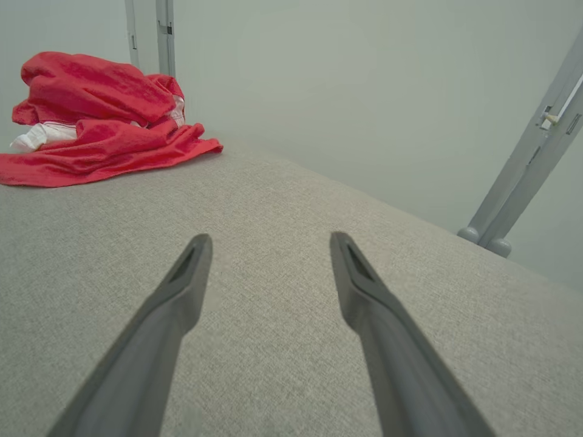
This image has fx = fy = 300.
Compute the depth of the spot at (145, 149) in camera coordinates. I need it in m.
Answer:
0.363 m
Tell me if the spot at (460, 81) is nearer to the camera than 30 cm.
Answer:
No
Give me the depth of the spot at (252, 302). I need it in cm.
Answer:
22.4 cm
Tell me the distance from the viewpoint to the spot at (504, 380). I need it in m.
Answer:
0.208 m
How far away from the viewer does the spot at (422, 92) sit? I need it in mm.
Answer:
607 mm
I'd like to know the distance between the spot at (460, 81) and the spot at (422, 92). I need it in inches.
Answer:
2.5 in
